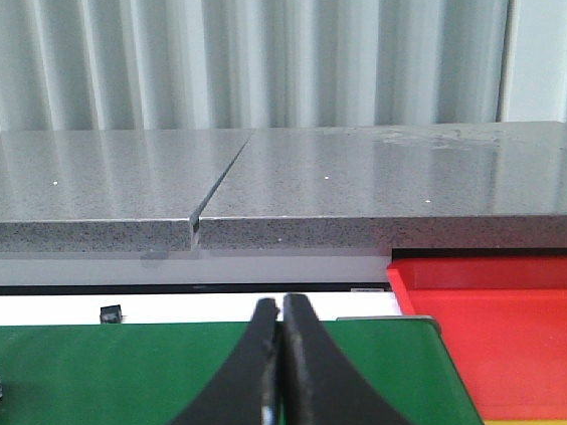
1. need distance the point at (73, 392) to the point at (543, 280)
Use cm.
48.1
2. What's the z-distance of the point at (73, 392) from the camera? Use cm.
31.8
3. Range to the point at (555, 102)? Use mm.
1055
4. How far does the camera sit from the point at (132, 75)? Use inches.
43.8
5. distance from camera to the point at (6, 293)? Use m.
0.600
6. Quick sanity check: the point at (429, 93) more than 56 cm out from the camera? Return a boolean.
true
